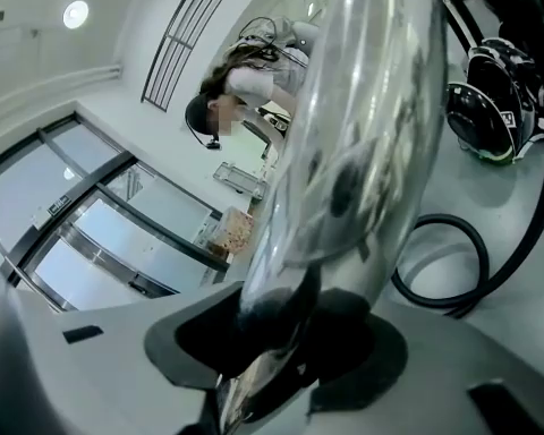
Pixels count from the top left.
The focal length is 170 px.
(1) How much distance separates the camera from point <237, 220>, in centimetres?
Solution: Around 290.2 centimetres.
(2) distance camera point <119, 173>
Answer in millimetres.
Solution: Around 2374 millimetres.
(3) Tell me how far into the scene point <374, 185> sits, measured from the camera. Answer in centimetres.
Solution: Around 7.0 centimetres.
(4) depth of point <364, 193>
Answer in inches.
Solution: Around 2.8 inches.
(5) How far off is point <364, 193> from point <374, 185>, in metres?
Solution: Around 0.007 metres.
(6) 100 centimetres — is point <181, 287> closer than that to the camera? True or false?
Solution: False.
